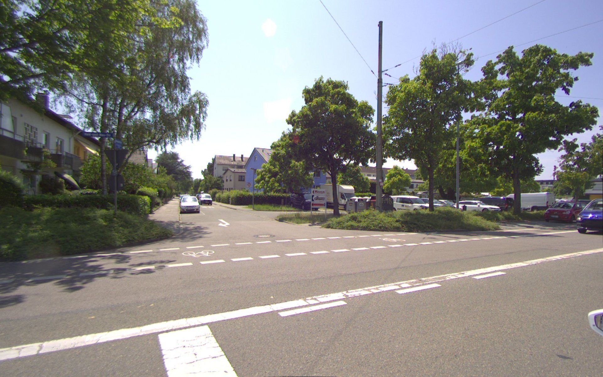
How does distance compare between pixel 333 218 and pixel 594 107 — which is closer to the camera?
pixel 333 218

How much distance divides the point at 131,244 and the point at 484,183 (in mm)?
56707

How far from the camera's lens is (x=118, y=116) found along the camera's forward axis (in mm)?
16349

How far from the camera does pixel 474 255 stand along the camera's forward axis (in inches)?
305

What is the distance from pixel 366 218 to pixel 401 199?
15272 mm

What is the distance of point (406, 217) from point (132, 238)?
1172 cm

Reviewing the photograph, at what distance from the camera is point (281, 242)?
9593 millimetres

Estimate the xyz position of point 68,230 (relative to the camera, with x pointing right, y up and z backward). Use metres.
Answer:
(-6.47, -1.05, -8.50)

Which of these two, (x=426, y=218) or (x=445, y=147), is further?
(x=445, y=147)

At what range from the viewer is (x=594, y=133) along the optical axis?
1376 inches

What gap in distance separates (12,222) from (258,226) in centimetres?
817

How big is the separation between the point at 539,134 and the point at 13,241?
28537 millimetres

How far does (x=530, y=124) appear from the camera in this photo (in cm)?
2028

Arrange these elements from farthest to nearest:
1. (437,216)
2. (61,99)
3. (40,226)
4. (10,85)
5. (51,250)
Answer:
(437,216)
(61,99)
(10,85)
(40,226)
(51,250)

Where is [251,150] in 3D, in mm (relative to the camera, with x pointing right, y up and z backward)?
(-10330, 7550, -60456)

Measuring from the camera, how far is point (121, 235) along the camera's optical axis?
947 centimetres

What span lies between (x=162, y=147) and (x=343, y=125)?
38.8ft

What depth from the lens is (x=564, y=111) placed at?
18.9 metres

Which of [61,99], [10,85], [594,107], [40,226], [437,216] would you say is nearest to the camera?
[40,226]

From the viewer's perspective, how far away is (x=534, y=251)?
8.59 m

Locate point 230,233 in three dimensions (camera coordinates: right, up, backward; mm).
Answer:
(-2768, -1548, -11622)

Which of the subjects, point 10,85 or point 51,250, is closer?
point 51,250

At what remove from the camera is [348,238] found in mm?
10513
